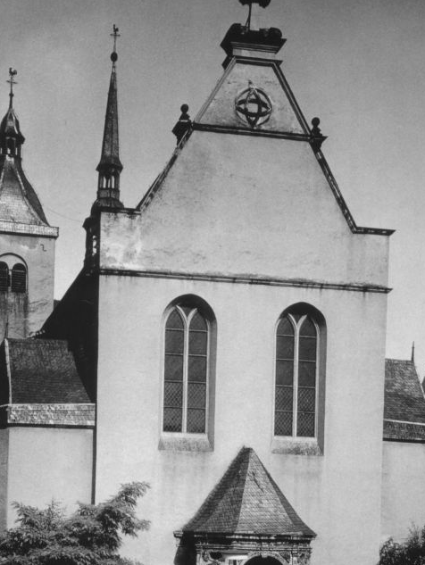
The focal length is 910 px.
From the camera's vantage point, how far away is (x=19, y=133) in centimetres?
5394

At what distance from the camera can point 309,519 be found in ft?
88.6

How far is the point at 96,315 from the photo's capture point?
26497mm

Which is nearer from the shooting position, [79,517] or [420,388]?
[79,517]

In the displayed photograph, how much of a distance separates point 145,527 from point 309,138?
12807 mm

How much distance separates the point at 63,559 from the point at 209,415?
21.5ft

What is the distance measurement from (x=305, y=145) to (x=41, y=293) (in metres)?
27.1

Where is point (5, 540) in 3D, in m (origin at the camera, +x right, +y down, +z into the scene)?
(-5.45, 6.79, 23.56)

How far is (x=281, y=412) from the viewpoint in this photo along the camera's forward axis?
27.7 m

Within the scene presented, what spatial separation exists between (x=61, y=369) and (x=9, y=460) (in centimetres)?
336

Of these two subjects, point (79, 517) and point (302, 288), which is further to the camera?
point (302, 288)

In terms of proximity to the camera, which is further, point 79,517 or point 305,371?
point 305,371

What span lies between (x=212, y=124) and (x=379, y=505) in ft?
41.8

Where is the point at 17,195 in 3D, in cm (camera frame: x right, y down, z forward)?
(-1142, -510, 5377)

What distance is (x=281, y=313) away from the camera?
27902 mm

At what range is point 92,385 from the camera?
86.8 feet

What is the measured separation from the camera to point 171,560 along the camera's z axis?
2580 cm

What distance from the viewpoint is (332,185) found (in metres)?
28.6

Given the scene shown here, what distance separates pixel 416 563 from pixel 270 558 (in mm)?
5364

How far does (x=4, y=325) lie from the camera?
51.0 metres

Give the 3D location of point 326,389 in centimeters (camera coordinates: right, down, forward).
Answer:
(350, 329, 2774)
